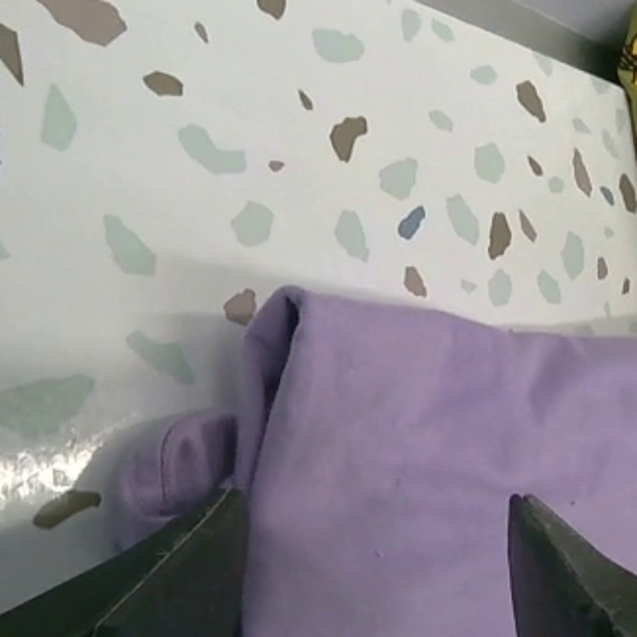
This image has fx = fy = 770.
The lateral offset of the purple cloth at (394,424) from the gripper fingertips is 0.1 inches to the right.
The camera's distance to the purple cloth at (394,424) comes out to 8.0 inches.
